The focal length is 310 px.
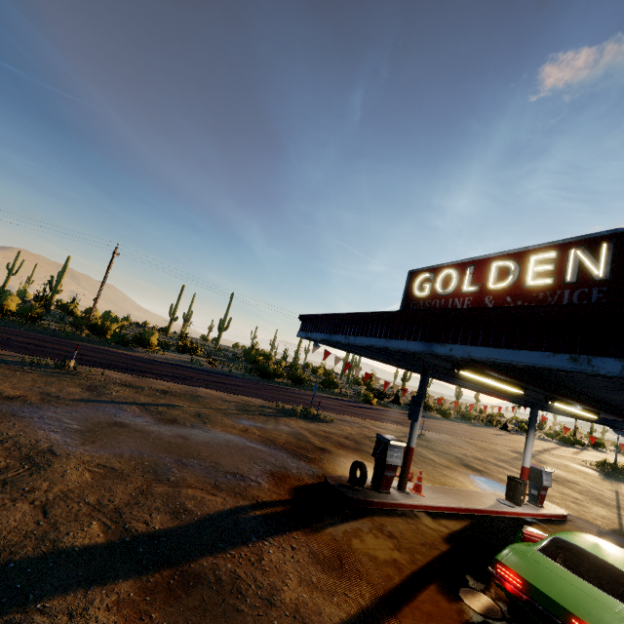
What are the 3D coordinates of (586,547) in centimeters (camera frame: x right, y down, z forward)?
(493, 423, 561)

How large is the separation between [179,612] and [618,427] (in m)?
16.9

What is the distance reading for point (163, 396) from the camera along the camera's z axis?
44.7 feet

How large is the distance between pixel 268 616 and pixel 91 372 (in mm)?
13933

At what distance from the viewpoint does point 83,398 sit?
35.0ft

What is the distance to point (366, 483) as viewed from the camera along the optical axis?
31.4 ft

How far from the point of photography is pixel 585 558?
536cm

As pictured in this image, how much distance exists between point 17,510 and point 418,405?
31.1 ft

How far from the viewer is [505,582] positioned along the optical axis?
5.24 m

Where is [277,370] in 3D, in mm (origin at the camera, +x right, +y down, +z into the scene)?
(-3418, 5729, 30812)

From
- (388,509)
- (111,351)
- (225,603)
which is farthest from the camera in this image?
(111,351)

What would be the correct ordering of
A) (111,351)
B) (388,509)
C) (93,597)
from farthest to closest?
(111,351) → (388,509) → (93,597)

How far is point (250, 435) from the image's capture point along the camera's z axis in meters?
11.7

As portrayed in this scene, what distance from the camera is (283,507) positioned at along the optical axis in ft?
23.2

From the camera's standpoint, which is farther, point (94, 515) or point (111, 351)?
point (111, 351)

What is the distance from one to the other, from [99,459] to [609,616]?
30.6 ft

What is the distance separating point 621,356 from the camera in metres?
3.29

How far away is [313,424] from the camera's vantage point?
16.1 meters

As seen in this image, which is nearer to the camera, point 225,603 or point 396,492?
point 225,603

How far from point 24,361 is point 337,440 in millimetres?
13694

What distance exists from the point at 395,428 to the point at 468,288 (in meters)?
16.6

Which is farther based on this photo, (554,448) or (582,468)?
(554,448)

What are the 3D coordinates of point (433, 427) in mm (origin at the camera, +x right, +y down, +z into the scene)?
(10590, 10079, 27219)
